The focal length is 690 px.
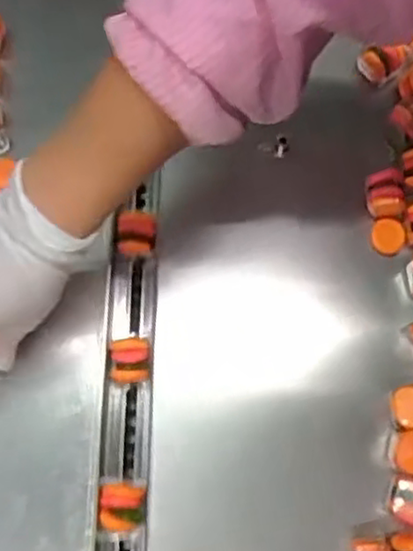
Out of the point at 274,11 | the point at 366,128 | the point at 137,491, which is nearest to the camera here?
the point at 274,11

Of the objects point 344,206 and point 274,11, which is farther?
point 344,206

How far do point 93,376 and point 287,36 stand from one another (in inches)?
11.01

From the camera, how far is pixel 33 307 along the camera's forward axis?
1.437 ft

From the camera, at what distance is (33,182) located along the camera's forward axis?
0.407 meters

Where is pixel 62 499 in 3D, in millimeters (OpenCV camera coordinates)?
(-99, 156, 488)

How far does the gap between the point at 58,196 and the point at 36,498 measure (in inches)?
8.81

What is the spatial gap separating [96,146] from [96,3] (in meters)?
0.712

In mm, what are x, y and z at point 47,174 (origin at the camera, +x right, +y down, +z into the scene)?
(-91, -58, 406)

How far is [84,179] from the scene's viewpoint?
1.316ft

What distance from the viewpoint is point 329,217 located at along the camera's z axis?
2.195 feet

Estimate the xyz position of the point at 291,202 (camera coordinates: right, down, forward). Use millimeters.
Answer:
(83, -71, 658)

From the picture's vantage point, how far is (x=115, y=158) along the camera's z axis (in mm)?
395

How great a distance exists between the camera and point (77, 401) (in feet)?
1.664

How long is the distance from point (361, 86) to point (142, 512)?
0.388 m

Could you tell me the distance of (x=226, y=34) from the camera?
361 millimetres

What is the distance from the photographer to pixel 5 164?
52.6cm

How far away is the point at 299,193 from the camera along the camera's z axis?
65.4 centimetres

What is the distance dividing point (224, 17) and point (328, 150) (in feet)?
0.949

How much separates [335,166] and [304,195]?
41 mm

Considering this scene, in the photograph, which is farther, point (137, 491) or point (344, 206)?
point (344, 206)

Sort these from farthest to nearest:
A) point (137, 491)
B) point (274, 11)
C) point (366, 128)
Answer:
1. point (366, 128)
2. point (137, 491)
3. point (274, 11)

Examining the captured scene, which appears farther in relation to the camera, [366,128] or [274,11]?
[366,128]
